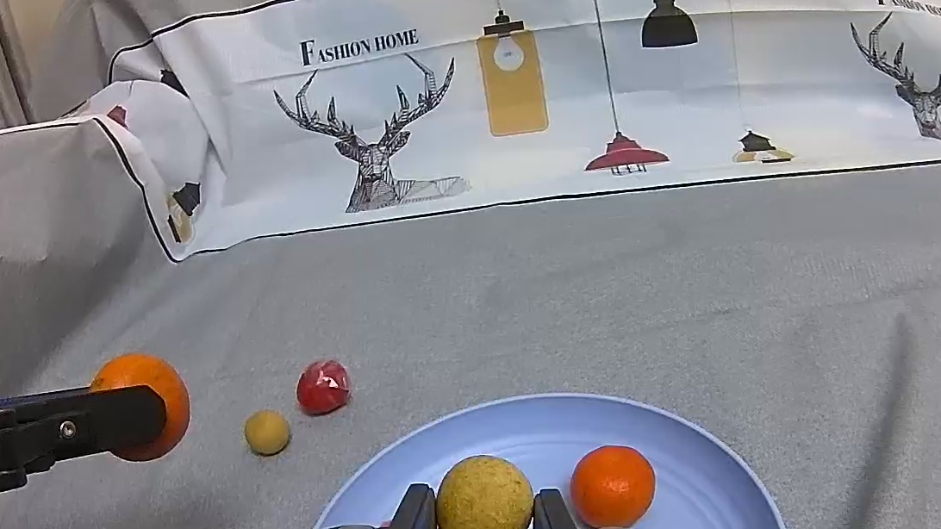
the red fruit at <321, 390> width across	3 cm.
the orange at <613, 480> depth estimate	27 cm.
